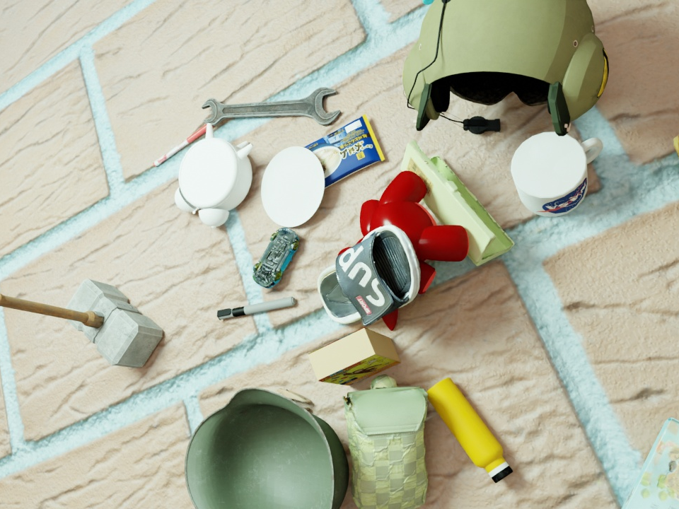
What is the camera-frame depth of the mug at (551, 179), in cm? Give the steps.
Edge pixels: (512, 156), (598, 155)
Real size across the line of sight ≈ 11.6 cm
Apparent size = √((598 - 512)² + (156 - 155)²) = 86 px
Focal length ≈ 650 px
Depth = focal length × real size / apparent size = 650 × 11.6 / 86 = 87.7 cm
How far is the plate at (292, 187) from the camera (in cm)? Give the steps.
Edge pixels: (292, 146), (292, 227)
Real size across the line of sight ≈ 13.6 cm
Apparent size = 227 - 146 = 81 px
Depth = focal length × real size / apparent size = 650 × 13.6 / 81 = 109.1 cm
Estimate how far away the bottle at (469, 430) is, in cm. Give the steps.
Edge pixels: (436, 383), (504, 478)
Real size across the line of sight ≈ 15.8 cm
Apparent size = √((504 - 436)² + (478 - 383)²) = 117 px
Depth = focal length × real size / apparent size = 650 × 15.8 / 117 = 87.8 cm
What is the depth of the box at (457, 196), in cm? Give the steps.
Edge pixels: (406, 146), (499, 256)
Real size across the line of sight ≈ 20.5 cm
Apparent size = √((499 - 406)² + (256 - 146)²) = 144 px
Depth = focal length × real size / apparent size = 650 × 20.5 / 144 = 92.5 cm
